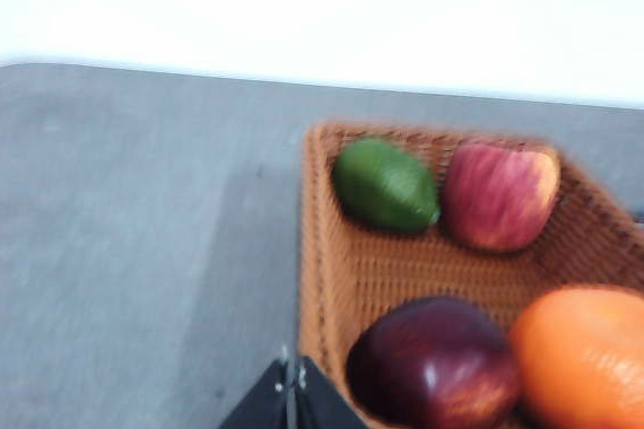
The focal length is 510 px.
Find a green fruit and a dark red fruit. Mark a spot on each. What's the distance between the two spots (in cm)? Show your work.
Green fruit: pixel (385, 185), depth ≈ 34.3 cm
Dark red fruit: pixel (435, 366), depth ≈ 19.4 cm
Gap in the image plane ≈ 8.7 cm
Depth gap = 34.3 − 19.4 = 14.9 cm
Distance = √(gap in the image plane² + depth gap²) = √(8.7² + 14.9²) = 17.3 cm
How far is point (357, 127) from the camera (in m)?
0.405
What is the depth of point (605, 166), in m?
0.545
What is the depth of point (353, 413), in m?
0.097
